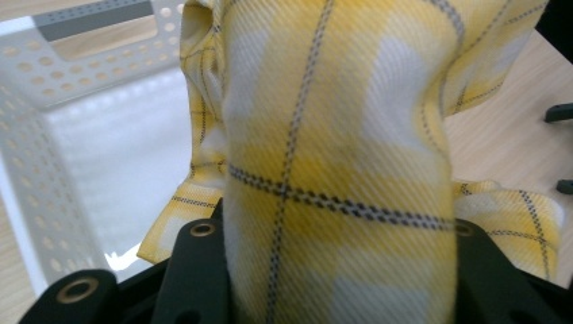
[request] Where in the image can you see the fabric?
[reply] 338,169
